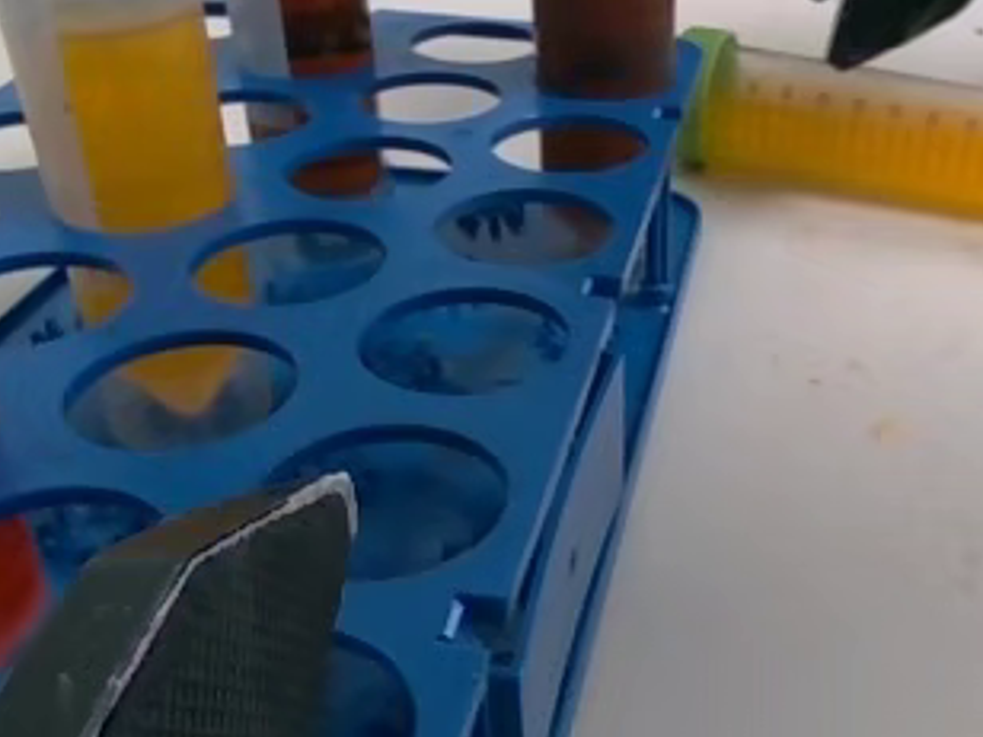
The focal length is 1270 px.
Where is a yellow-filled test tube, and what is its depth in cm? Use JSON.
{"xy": [879, 135], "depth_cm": 31.3}
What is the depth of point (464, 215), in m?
0.21
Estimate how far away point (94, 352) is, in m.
0.17
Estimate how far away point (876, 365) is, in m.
0.26
